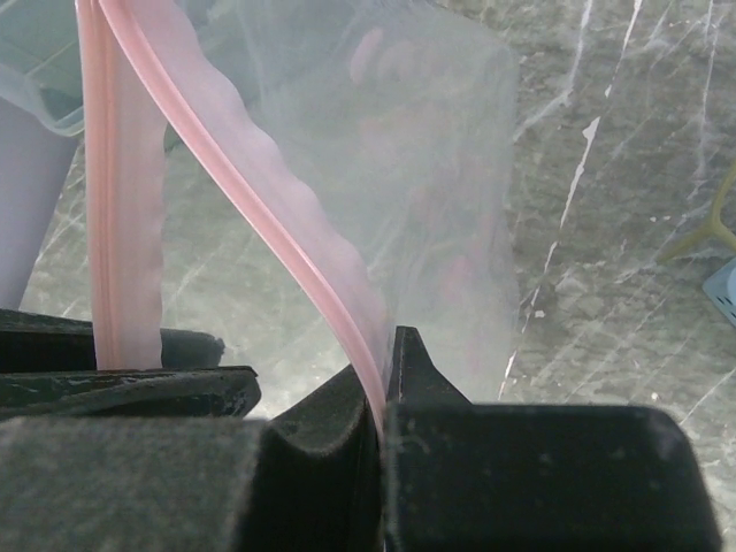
In camera coordinates, point (x=15, y=119) has a depth of 52.4 centimetres.
The actual distance between point (x=372, y=367) and point (x=282, y=397) is close to 39.4 centimetres.
Measured from the camera, the closer of point (x=372, y=367) and point (x=516, y=181) is point (x=372, y=367).
